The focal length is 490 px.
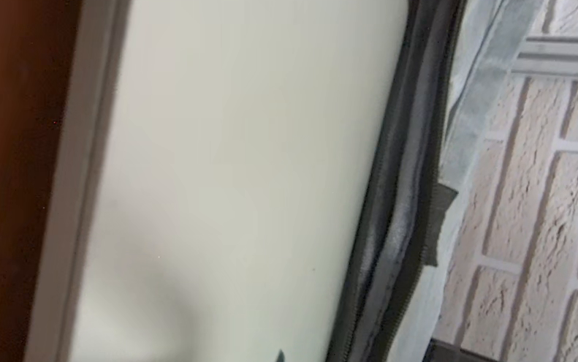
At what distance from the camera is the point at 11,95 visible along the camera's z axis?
0.221 feet

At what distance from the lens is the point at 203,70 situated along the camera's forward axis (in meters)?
0.082

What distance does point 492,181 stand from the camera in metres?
0.731

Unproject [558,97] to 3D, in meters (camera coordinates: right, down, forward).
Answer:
(0.311, -0.095, 0.726)

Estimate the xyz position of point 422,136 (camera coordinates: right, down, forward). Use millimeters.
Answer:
(62, -21, 279)

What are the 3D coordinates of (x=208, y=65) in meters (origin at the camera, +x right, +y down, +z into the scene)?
(-0.014, -0.018, 0.082)

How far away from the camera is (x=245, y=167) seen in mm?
110

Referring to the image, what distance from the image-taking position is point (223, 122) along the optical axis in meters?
0.093

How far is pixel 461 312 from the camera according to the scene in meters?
0.707

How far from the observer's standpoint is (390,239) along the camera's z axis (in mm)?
290

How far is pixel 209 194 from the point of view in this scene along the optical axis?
3.77 inches

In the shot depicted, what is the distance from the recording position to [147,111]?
2.89 inches

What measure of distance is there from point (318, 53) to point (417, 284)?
18.0 cm

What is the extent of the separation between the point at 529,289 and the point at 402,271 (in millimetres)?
456

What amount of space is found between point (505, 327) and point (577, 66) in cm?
30.3
